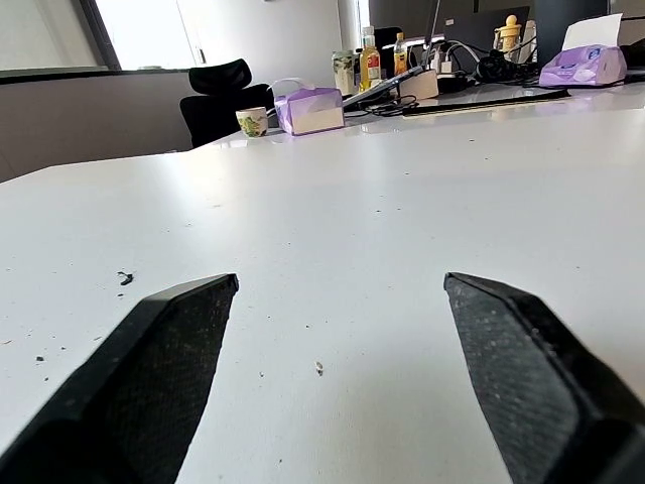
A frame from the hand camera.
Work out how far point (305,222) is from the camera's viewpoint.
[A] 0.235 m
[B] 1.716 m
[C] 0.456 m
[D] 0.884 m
A
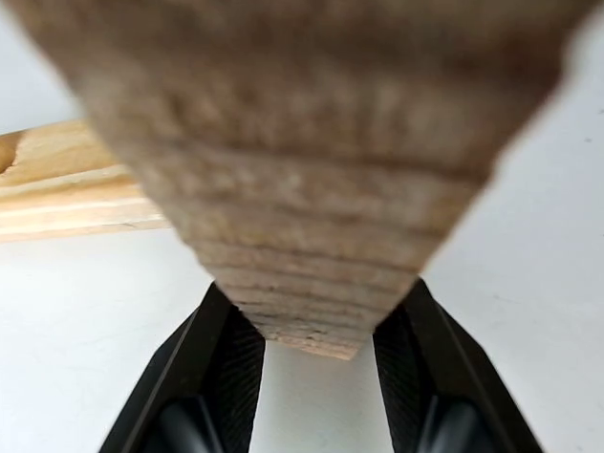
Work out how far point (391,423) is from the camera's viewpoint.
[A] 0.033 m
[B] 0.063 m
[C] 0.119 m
B
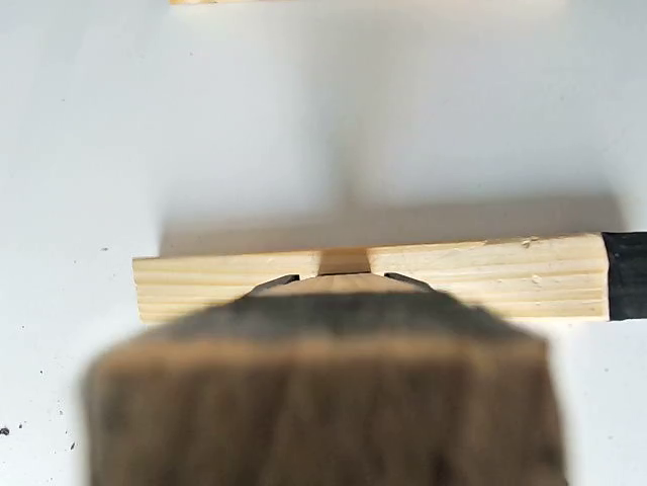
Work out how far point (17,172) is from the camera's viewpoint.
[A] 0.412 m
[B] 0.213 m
B
